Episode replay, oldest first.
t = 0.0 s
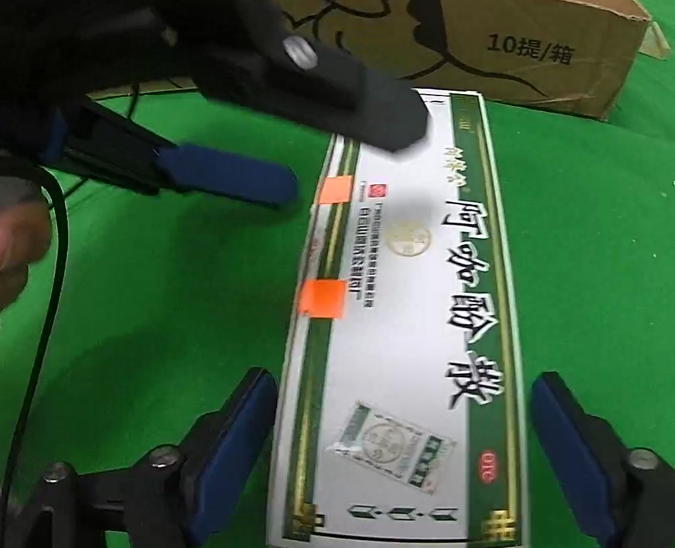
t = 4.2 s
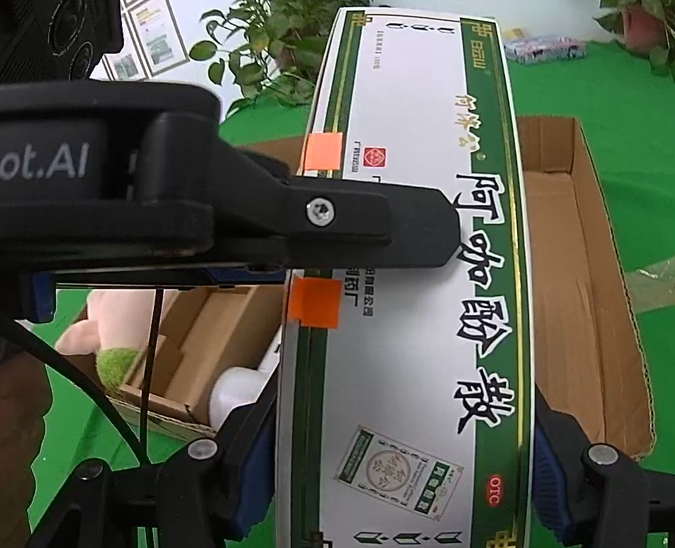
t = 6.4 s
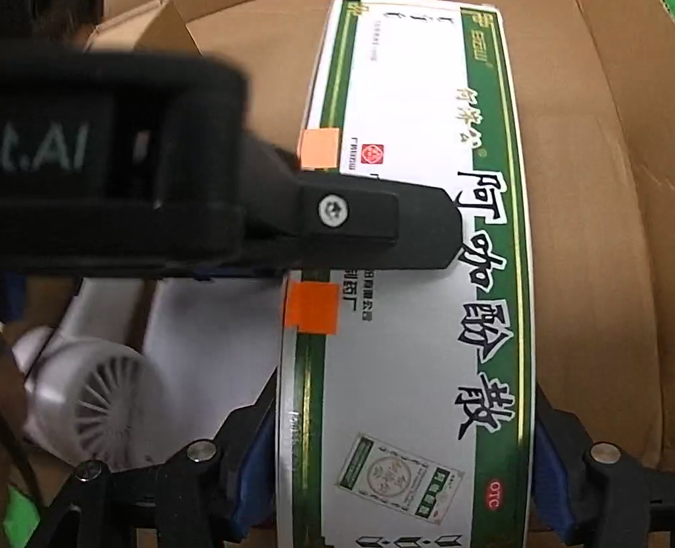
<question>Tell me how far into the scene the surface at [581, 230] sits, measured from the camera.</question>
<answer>121mm</answer>
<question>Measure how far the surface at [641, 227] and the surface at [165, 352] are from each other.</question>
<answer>184mm</answer>
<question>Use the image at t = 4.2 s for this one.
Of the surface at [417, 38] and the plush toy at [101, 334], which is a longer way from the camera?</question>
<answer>The plush toy at [101, 334]</answer>
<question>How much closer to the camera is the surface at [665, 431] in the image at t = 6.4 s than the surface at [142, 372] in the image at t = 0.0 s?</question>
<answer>52mm</answer>
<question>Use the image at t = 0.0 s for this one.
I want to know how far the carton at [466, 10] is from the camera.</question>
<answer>158mm</answer>
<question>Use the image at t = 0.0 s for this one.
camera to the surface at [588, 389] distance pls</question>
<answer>116mm</answer>
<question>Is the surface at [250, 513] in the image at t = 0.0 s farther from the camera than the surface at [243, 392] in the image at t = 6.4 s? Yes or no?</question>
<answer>No</answer>
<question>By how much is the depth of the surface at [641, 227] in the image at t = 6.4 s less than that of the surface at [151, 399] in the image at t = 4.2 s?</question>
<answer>122mm</answer>
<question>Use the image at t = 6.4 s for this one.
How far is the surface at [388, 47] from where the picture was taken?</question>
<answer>119mm</answer>
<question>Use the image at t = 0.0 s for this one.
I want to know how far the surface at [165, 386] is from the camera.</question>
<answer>139mm</answer>
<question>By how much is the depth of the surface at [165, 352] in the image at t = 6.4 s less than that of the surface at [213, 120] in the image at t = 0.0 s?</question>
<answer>78mm</answer>
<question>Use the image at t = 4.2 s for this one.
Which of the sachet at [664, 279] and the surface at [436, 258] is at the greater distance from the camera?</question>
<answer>The sachet at [664, 279]</answer>
